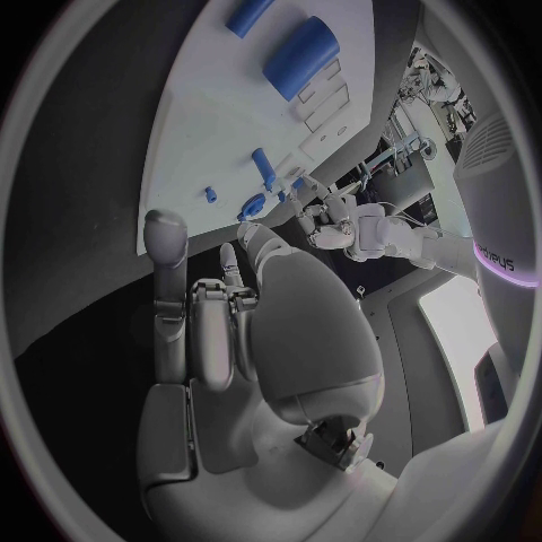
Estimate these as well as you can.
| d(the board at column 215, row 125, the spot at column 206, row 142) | 1.6 centimetres |
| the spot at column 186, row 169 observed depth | 12.4 centimetres |
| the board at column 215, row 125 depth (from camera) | 10.3 centimetres |
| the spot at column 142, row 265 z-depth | 24.4 centimetres |
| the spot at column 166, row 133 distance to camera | 7.9 centimetres |
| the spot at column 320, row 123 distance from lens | 16.7 centimetres |
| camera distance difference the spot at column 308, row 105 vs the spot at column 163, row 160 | 4.2 centimetres |
